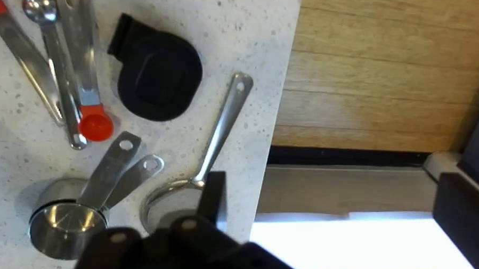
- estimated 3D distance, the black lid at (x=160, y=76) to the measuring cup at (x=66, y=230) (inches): 5.6
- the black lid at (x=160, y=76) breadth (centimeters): 5.8
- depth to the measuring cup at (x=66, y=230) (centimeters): 30.2
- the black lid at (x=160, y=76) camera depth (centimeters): 27.3
